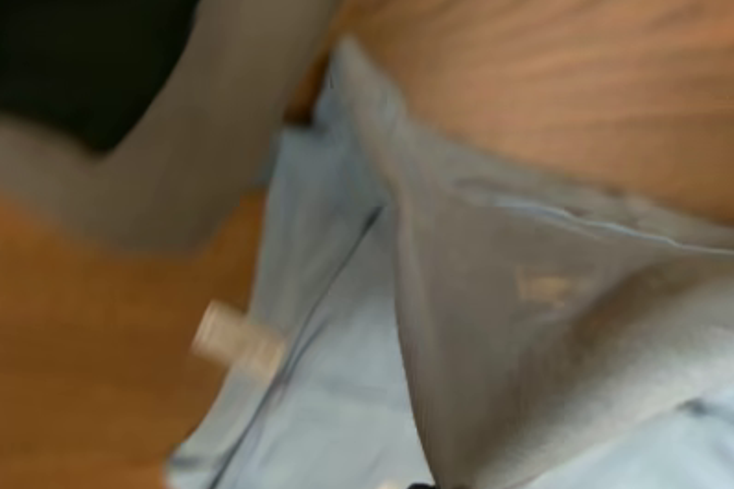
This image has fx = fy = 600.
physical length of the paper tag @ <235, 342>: 4.8 cm
